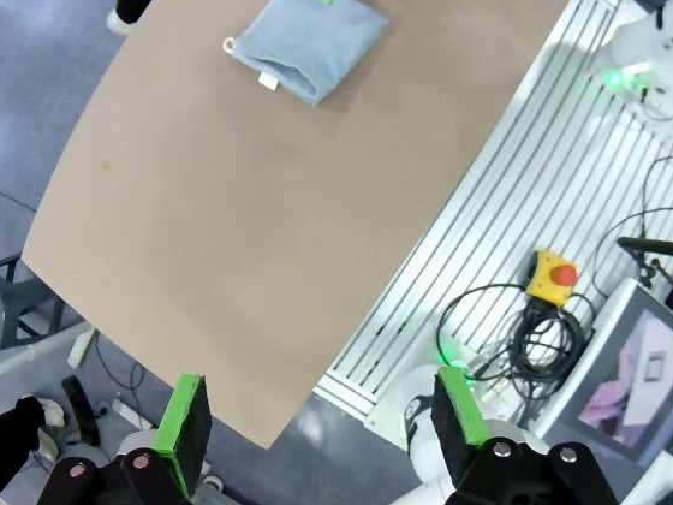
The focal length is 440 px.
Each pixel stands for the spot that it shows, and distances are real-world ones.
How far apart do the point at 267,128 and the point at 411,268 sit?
0.351 meters

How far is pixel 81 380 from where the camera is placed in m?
1.664

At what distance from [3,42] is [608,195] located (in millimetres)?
2541

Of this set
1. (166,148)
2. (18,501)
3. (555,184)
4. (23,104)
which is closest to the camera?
(166,148)

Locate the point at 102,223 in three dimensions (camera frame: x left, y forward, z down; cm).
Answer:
(39.7, 67.0, -5.3)

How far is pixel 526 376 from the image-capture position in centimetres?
74.7

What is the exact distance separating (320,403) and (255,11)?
1399 mm

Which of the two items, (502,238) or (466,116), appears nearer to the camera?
(466,116)

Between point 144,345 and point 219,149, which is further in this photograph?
point 144,345

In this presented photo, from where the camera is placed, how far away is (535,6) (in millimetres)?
579

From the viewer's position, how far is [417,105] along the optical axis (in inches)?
24.14

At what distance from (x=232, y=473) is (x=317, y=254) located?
1469 mm

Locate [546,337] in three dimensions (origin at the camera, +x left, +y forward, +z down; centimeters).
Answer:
(-40.7, 77.0, 16.1)

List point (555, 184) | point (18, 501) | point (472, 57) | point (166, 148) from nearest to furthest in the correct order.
point (472, 57) < point (166, 148) < point (555, 184) < point (18, 501)

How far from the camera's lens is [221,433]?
1.669 m

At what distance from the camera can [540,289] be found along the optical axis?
0.699 meters

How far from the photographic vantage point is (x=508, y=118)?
73.4 centimetres

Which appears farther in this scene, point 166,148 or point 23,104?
point 23,104

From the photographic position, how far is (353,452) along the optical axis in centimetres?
163.4

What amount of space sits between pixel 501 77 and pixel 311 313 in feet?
1.525

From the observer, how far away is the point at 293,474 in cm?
166.2

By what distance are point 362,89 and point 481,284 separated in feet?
1.328

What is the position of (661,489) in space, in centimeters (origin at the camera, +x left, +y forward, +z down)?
(-80.3, 73.2, 56.8)
